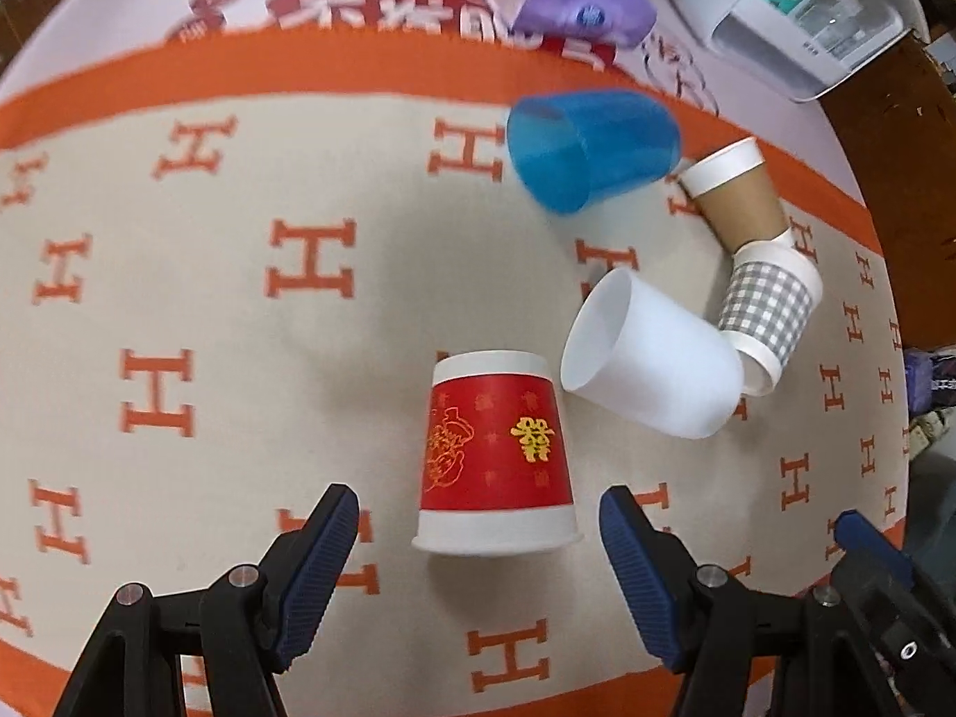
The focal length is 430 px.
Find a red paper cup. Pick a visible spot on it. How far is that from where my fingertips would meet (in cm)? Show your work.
Where the fingertips would meet: at (480, 487), depth ≈ 13.1 cm
Red paper cup: at (497, 494), depth ≈ 14.8 cm
Ahead = object depth - fingertip depth = 14.8 - 13.1 = 1.7 cm
Right of the fingertips ≈ 0.6 cm
Down from the fingertips ≈ 0.7 cm
Total distance = √(ahead² + right² + down²) = √(1.7² + 0.6² + 0.7²) = 1.9 cm
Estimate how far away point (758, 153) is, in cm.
23.3
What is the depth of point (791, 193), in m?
0.343
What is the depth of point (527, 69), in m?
0.270
